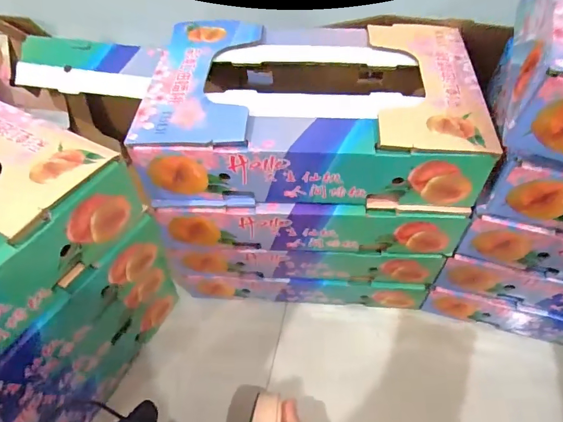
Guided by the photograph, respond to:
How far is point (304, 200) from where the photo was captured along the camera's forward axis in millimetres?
499

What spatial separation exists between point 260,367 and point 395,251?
1.010 feet

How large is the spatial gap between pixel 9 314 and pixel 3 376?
69 mm

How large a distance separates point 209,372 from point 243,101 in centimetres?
44.8

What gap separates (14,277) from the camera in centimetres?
38.4

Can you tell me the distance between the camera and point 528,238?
48.8cm

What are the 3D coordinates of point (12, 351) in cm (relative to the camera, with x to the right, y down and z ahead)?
(-25.5, 13.3, 41.1)

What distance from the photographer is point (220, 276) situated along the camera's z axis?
667 millimetres

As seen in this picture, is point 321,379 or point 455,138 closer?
point 455,138

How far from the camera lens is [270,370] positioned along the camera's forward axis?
0.66 metres

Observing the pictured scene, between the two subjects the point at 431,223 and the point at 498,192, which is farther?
the point at 431,223

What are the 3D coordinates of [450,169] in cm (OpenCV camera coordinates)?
(18.5, -4.6, 43.9)

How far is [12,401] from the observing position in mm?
434

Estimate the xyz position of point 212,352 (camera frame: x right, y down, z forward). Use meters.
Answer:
(-0.114, 0.239, 0.703)

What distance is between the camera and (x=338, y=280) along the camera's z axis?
645 mm

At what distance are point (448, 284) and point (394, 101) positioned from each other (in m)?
0.31

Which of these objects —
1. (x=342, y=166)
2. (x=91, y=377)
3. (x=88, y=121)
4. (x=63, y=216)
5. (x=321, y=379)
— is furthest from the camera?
(x=88, y=121)

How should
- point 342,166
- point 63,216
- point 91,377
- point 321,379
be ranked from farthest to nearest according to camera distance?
point 321,379, point 91,377, point 342,166, point 63,216

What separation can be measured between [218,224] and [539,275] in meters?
0.44

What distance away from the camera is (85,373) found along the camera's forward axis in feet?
1.81

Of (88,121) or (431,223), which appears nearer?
(431,223)

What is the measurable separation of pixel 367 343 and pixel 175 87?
491 mm

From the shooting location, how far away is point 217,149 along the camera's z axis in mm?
447
